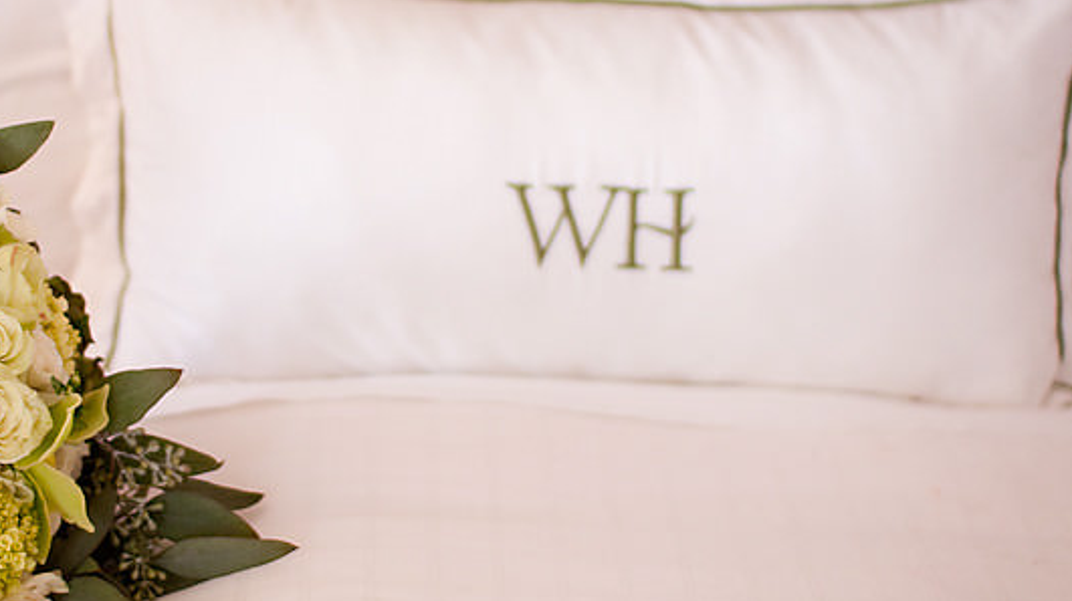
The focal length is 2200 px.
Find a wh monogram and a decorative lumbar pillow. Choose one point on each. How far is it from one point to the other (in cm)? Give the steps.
Wh monogram: at (604, 218), depth ≈ 119.6 cm
Decorative lumbar pillow: at (596, 176), depth ≈ 119.6 cm
Offset in the image plane ≈ 2.3 cm
Depth offset = 119.6 - 119.6 = 0.0 cm
Total distance = sqrt(offset in the image plane^2 + depth offset^2) = sqrt(2.3^2 + 0.0^2) = 2.3 cm
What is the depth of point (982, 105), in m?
1.200
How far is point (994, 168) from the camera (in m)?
1.201
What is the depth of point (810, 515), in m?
1.133
